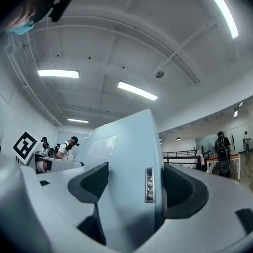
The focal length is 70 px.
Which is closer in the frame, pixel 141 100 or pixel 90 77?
pixel 90 77

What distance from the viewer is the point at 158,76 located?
1410mm

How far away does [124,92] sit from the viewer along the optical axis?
10.416ft

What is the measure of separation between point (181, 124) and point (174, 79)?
1.758 m

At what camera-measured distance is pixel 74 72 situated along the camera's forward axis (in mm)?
1357

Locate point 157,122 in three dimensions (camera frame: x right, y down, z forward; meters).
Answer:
(1.614, -0.197, 3.681)

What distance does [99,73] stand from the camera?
2.286m

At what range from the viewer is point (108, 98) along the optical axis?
3611 millimetres

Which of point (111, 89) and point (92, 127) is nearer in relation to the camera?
point (111, 89)

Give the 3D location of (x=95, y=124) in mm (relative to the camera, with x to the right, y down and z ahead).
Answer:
(-2559, -183, 6012)

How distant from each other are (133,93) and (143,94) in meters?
1.317

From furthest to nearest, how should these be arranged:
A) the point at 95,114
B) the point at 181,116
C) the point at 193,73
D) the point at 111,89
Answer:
1. the point at 95,114
2. the point at 111,89
3. the point at 181,116
4. the point at 193,73

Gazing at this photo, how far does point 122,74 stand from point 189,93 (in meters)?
2.614

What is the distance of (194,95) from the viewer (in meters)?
1.936

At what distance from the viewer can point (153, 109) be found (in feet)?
13.403

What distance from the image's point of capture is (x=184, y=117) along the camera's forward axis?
2.284 metres

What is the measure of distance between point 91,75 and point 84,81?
48.0 cm
